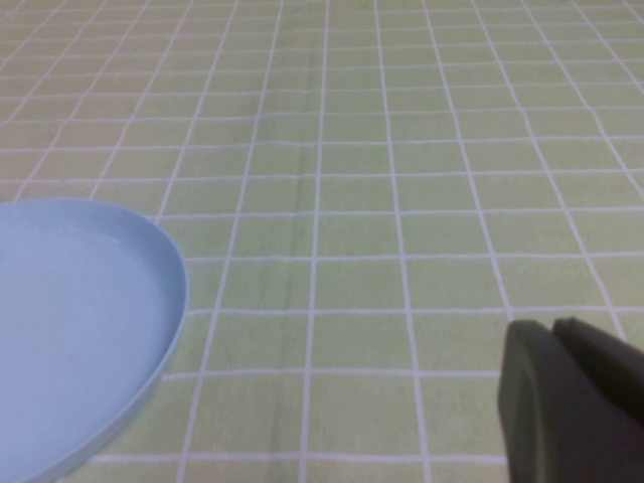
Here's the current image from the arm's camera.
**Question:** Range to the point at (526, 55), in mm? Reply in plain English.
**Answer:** The point at (526, 55) has a depth from the camera of 537 mm.

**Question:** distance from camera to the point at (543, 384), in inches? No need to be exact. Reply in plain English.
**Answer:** The camera is separated from the point at (543, 384) by 4 in.

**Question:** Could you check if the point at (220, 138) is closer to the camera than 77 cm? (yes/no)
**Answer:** Yes.

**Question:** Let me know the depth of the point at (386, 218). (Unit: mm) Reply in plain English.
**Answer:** The point at (386, 218) has a depth from the camera of 370 mm.

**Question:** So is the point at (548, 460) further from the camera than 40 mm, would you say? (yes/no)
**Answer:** Yes.

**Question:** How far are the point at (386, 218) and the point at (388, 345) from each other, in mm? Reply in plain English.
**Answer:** In the real scene, the point at (386, 218) and the point at (388, 345) are separated by 100 mm, point to point.

